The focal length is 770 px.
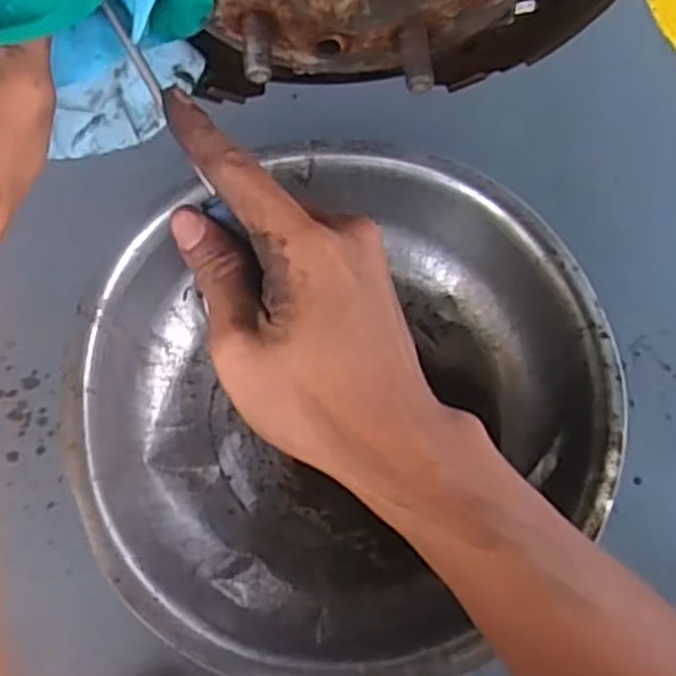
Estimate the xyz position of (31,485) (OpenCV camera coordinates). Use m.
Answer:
(-0.325, 0.155, 0.830)

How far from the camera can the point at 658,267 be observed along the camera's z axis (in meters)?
0.878

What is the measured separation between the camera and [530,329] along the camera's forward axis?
0.807 metres

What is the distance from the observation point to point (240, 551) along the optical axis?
31.41 inches

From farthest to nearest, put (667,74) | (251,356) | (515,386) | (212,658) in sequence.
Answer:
(667,74), (515,386), (212,658), (251,356)

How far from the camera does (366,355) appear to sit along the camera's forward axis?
28.3 cm

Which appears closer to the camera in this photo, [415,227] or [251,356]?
[251,356]

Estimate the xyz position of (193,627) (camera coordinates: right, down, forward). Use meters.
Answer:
(-0.116, 0.231, 0.643)

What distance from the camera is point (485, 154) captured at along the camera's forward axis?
100.1 centimetres

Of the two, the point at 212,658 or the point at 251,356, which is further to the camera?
the point at 212,658

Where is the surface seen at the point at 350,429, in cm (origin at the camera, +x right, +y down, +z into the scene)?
(0.4, 3.2, 28.2)

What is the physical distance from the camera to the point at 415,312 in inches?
35.27

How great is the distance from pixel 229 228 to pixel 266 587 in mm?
551

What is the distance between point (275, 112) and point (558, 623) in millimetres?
803

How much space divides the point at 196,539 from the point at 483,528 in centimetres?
54.7

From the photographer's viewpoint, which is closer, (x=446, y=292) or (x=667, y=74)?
(x=446, y=292)

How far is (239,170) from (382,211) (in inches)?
23.07

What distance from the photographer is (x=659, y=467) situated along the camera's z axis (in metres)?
0.828

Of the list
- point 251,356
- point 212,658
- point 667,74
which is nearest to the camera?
point 251,356

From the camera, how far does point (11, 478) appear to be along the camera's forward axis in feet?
2.743

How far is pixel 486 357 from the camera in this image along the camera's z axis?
85.8 cm

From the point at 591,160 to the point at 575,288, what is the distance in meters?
0.279

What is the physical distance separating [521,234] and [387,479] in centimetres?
52.5
